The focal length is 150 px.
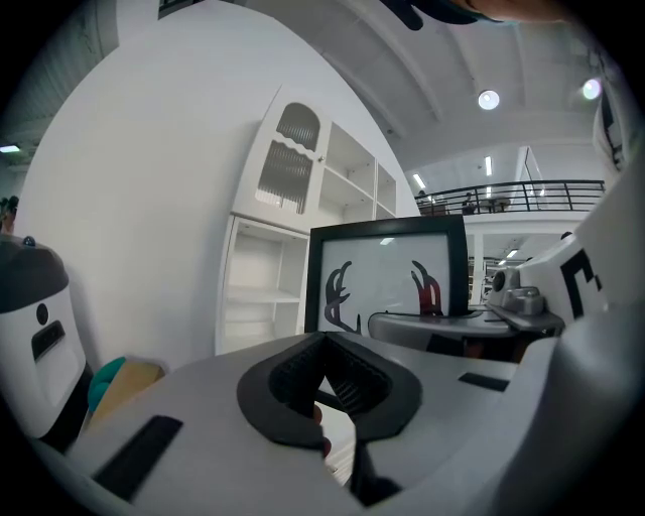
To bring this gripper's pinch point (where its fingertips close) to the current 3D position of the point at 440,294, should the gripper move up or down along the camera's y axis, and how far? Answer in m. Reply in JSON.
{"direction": "up", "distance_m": 0.023}

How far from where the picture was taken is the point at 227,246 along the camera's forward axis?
1.322 feet

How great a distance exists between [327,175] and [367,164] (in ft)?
1.454

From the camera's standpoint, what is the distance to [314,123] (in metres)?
0.561

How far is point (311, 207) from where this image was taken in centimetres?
56.4

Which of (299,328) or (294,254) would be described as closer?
(299,328)

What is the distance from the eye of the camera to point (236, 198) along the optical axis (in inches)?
15.64

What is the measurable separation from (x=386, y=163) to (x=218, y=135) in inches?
64.46

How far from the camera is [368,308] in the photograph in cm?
13.7

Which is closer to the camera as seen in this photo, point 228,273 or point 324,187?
point 228,273

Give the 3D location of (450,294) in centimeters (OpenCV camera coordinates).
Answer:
(10.4, 3.0, 10.1)

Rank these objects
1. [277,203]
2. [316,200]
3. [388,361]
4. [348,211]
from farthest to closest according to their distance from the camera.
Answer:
[348,211] → [316,200] → [277,203] → [388,361]

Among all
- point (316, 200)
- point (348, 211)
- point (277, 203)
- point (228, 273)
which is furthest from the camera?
point (348, 211)

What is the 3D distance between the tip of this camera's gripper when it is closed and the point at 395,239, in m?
0.095

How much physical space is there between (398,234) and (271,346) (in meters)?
0.136

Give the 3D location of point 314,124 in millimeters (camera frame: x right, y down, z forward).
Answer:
(-39, -605, 561)

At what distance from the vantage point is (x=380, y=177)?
3.345 feet

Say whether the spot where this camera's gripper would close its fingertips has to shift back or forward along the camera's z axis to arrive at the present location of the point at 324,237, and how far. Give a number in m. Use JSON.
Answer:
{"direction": "forward", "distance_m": 0.068}

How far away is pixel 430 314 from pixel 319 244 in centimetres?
13.4

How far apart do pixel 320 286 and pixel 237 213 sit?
379 mm

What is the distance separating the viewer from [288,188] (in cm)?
50.7

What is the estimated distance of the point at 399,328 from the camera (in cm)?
9.6

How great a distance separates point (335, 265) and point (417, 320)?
9.8 cm

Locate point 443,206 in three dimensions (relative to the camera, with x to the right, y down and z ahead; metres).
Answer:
(3.632, -1.555, 3.767)

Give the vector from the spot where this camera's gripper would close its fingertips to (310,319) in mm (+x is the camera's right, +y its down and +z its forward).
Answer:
(-23, 22, 65)

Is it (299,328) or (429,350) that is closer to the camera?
(429,350)

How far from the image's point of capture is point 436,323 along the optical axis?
83 mm
